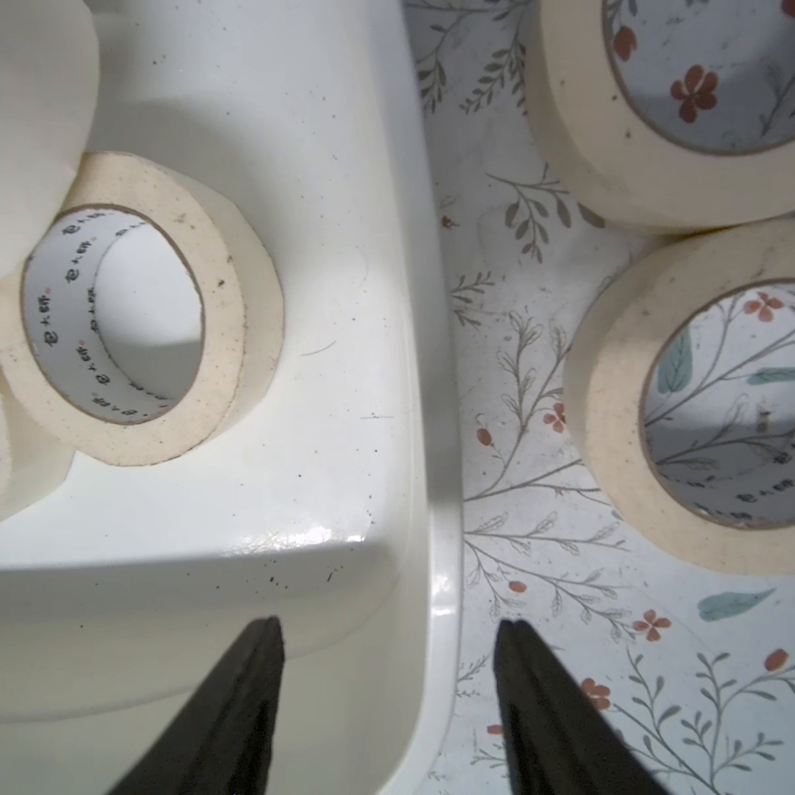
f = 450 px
Q: How do I get my jaws over to the roll at pixel 767,387? Need all three directions. [centimeters] Use signs: + is right and down and forward.
A: (15.1, -0.8, 10.2)
